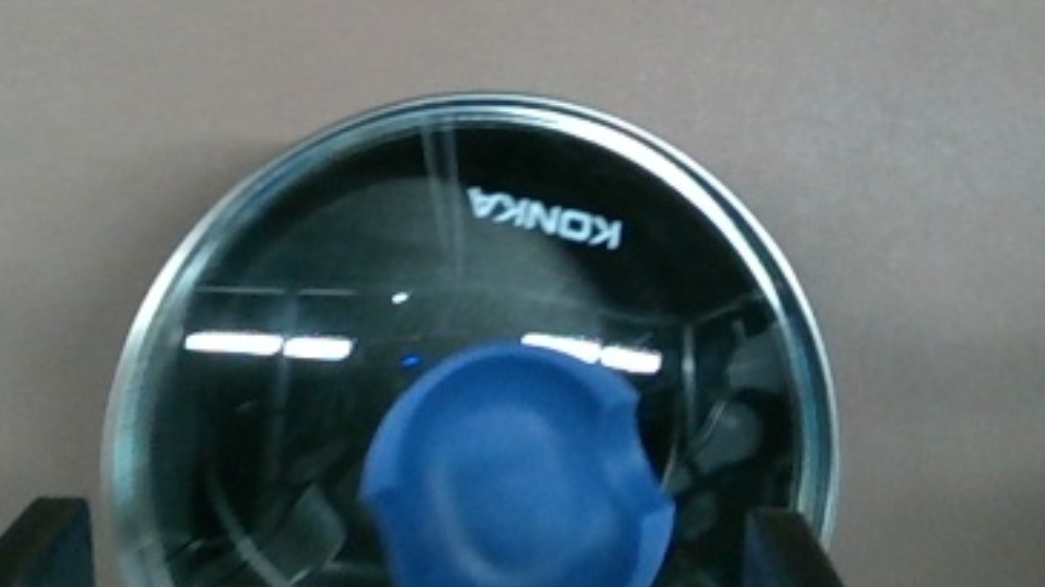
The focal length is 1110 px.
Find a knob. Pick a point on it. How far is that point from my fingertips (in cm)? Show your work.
Where the fingertips would meet: pixel (420, 572), depth: about 16.4 cm
Knob: pixel (513, 499), depth: about 21.4 cm
Forward = object depth - fingertip depth = 21.4 - 16.4 = 5.0 cm
Right of the fingertips: about 1.5 cm
Down from the fingertips: about 0.5 cm
Total distance = sqrt(forward^2 + right^2 + down^2) = sqrt(5.0^2 + 1.5^2 + 0.5^2) = 5.2 cm
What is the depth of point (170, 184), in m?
0.336
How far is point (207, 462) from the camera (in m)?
0.258
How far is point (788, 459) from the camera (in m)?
0.275
